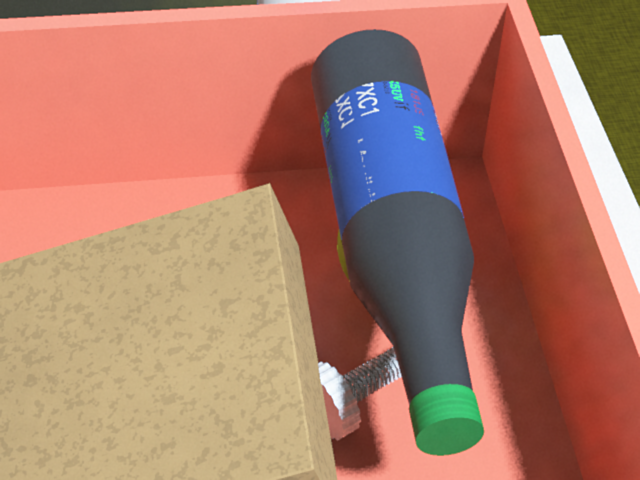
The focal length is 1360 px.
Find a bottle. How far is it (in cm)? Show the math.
Position in the image: (401, 224)
Edge pixels: (345, 257), (465, 227)
Size in the image = √((465 − 345)² + (257 − 227)²) = 124 px
Physical size ≈ 5.8 cm
Depth = focal length × physical size / size in the image = 1360 × 5.8 / 124 = 63.6 cm
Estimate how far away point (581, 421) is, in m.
0.676
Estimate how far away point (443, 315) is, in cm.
60.8
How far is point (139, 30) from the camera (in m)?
0.733
